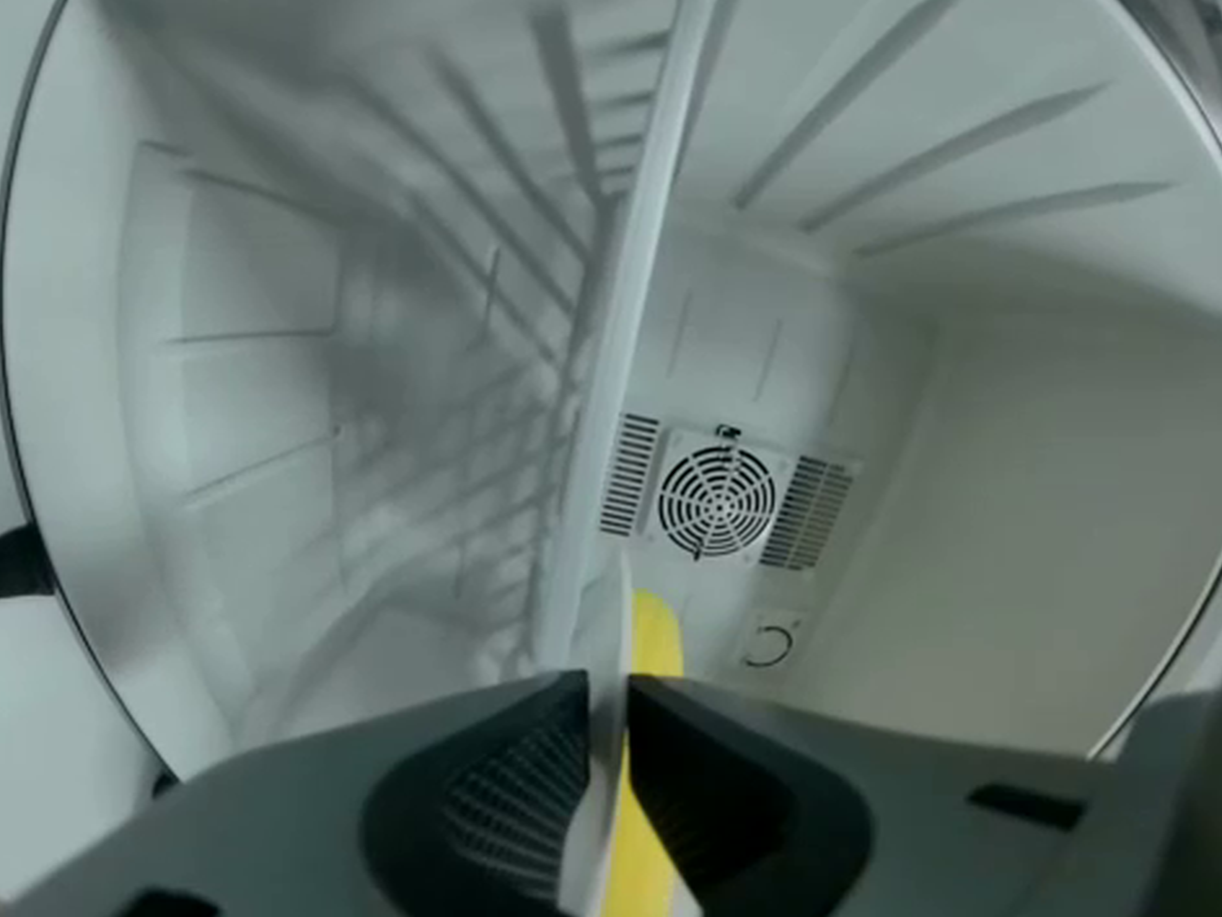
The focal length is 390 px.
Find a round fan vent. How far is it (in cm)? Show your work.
Position in the image: (715, 506)
Edge pixels: (658, 501), (775, 501)
Size in pixels = 775 - 658 = 117 px
Real size ≈ 8.0 cm
Distance = focal length · real size / size in pixels = 390 · 8.0 / 117 = 26.7 cm
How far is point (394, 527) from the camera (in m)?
0.276
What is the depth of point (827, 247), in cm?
19.3
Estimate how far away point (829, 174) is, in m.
0.121
